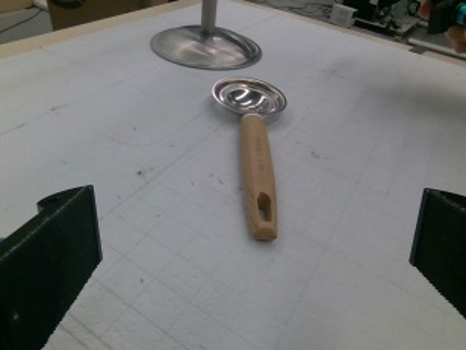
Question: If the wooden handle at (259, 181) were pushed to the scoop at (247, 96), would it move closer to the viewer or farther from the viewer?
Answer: Farther.

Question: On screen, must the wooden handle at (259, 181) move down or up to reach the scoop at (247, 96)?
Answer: Up.

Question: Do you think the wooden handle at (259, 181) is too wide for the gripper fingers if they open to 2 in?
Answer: No.

